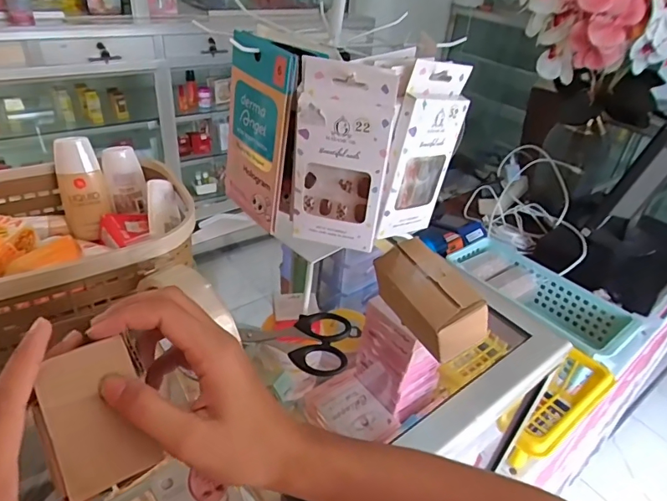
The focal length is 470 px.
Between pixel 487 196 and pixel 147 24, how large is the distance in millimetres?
1304

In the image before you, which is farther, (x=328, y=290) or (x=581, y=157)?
(x=581, y=157)

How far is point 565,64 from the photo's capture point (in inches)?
39.78

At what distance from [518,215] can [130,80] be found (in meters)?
1.406

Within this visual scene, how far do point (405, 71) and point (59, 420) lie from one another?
0.309m

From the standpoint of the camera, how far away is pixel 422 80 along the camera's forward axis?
1.155ft

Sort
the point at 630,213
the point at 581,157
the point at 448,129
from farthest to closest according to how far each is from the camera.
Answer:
the point at 581,157 > the point at 630,213 > the point at 448,129

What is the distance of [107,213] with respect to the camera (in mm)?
443

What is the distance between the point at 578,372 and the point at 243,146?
2.019 ft

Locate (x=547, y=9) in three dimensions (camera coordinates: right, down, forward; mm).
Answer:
(463, -520, 1015)

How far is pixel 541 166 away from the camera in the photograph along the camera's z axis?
112.3 cm

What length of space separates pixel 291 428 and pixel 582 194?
101.2 centimetres

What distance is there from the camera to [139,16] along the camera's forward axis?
160.2cm

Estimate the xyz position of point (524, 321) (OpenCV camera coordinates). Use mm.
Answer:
(303, 112, 746)

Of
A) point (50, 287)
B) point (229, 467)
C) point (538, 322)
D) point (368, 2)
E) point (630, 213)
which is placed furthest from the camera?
point (368, 2)

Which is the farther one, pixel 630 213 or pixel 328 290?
pixel 630 213

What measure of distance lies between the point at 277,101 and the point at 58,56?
1.378m

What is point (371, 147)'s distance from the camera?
13.45 inches

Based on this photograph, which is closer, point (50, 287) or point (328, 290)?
point (50, 287)

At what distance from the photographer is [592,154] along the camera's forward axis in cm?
110.5

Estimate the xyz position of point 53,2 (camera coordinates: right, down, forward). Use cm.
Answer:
(-92.2, -81.9, 155.1)

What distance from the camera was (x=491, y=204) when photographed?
1.096 m

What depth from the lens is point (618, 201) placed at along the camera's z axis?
0.894 metres
